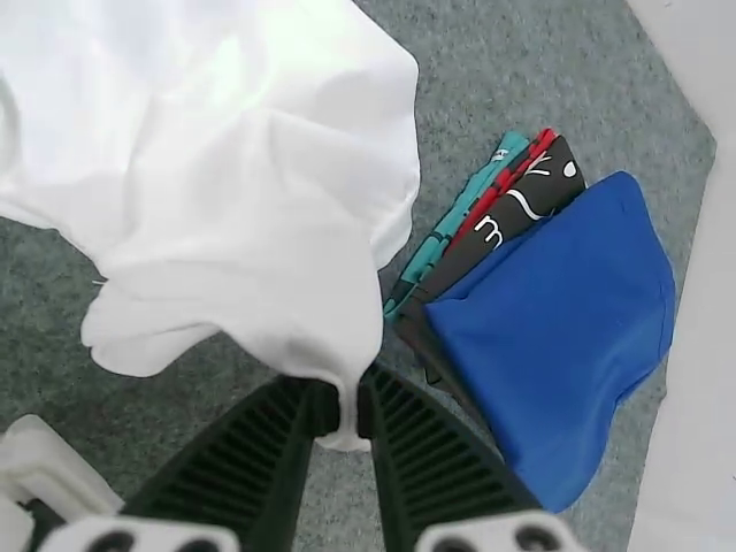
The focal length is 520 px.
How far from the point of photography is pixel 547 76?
16.13 inches

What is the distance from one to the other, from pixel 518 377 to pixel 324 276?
0.166 metres

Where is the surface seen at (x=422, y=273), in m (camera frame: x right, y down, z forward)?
(0.026, -0.002, 0.312)

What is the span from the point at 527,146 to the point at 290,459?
0.308 meters

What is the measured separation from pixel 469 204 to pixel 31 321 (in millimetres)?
242

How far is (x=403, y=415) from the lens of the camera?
0.107 m

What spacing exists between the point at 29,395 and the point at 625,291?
311mm

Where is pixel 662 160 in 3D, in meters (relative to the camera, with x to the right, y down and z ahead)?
(0.283, -0.116, 0.520)

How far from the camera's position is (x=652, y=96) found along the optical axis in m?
0.511

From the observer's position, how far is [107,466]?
219mm

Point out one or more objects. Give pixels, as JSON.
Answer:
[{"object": "white shirt", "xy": [230, 185]}]

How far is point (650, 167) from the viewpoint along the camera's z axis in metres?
0.505

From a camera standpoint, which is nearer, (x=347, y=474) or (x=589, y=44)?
(x=347, y=474)

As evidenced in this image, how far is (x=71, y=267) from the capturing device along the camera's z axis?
21.4 centimetres

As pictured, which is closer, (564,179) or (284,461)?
(284,461)

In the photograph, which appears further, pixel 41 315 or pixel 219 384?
pixel 219 384

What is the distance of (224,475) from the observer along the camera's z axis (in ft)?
0.288

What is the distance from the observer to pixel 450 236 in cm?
32.2
